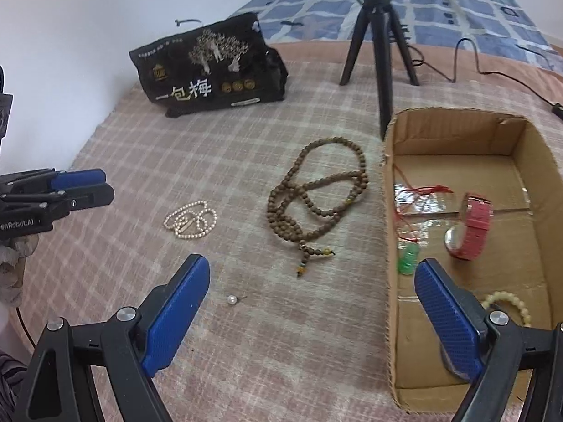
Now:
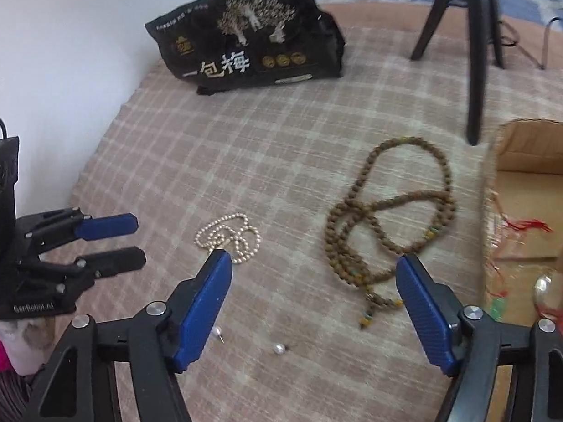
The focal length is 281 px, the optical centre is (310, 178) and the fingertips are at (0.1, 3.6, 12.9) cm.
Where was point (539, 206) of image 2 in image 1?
[442, 177]
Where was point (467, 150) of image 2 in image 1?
[380, 145]
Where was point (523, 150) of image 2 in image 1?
[421, 135]
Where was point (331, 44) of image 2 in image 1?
[275, 74]
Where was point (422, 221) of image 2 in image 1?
[343, 195]
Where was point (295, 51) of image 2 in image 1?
[247, 78]
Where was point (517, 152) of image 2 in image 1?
[417, 138]
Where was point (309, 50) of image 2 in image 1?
[258, 78]
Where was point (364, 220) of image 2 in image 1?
[298, 197]
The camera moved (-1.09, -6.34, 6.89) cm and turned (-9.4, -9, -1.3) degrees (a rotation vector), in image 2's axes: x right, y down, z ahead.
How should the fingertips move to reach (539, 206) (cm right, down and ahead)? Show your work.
In image 1: (442, 177)
Lens distortion: too large to triangulate
Estimated depth ≈ 17.6 cm
Right of the camera ≈ 19.1 cm
Down from the camera ≈ 2.3 cm
Offset = (right, down, depth) - fingertips = (19.1, 2.3, 17.6) - (0.1, 3.6, 12.9) = (19.0, -1.3, 4.7) cm
Would closing now pinch that exact spot? no
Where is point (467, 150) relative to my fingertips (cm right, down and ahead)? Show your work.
In image 1: (380, 145)
Lens distortion: noticeable, but triangulation still works here
Without the rotation = (380, 145) rotated by (9.4, 9, 1.3) degrees = (434, 96)
Parallax in y = 96 - 150 = -54 px
Pixels from centre = 96 - 178 = -82 px
Depth = (focal length * move down - pixels from centre * move ahead) / parallax = (281 * (-6.34) - (-82) * 6.89) / (-54) = (-1781.54 - (-564.98)) / (-54) = -1216.56 / (-54) = 22.5 cm
Right of the camera ≈ 14.2 cm
Down from the camera ≈ -2.6 cm
Offset = (right, down, depth) - fingertips = (14.2, -2.6, 22.5) - (0.1, 3.6, 12.9) = (14.1, -6.2, 9.6) cm
Would closing now pinch that exact spot? no
